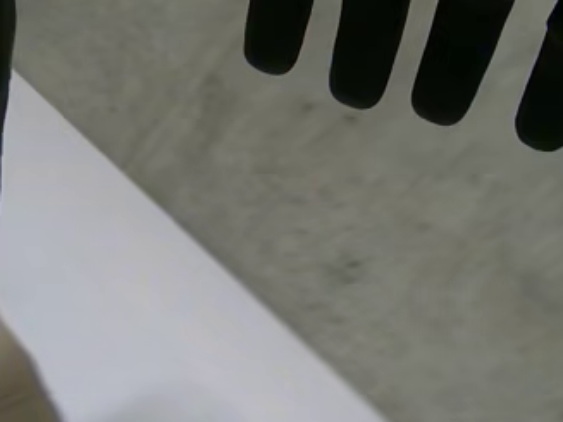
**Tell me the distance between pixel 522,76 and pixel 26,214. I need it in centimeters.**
Somewhere around 40.0 cm.

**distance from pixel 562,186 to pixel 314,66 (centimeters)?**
Looks like 21.3 cm.

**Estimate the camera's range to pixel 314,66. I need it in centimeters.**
Pixel 314,66 sits about 55.9 cm away.

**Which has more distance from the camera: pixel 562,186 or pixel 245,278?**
Looks like pixel 245,278.

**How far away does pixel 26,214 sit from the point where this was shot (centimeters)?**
I'd estimate 55.2 cm.

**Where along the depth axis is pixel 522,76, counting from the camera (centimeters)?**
It's 50.3 cm away.

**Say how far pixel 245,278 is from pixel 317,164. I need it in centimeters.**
Roughly 11.7 cm in a straight line.

